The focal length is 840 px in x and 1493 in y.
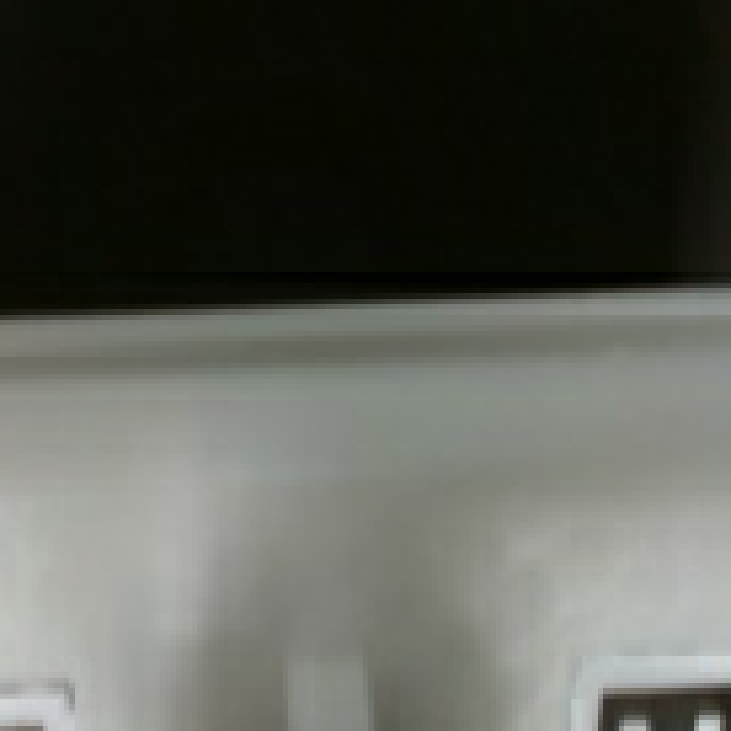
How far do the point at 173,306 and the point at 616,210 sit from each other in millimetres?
66

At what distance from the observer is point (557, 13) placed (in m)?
0.121

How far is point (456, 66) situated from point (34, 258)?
63 mm

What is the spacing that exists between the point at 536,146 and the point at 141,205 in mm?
57

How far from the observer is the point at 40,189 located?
118mm

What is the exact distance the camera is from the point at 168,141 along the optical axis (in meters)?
0.119

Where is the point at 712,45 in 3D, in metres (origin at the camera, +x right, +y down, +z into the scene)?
(0.048, -0.025, 0.124)

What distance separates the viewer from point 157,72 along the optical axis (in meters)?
0.117

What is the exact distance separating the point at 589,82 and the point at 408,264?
0.095 feet

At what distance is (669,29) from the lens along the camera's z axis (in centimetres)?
12.3

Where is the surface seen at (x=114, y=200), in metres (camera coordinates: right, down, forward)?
(-0.036, -0.014, 0.120)

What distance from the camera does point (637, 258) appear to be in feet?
0.428

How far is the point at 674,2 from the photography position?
0.122 m

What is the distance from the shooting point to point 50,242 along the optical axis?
0.395 feet

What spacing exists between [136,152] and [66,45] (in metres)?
0.012

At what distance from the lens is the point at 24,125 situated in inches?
4.57

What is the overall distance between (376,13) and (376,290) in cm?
2.3

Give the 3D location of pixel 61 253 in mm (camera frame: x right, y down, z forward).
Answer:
(-45, -9, 121)
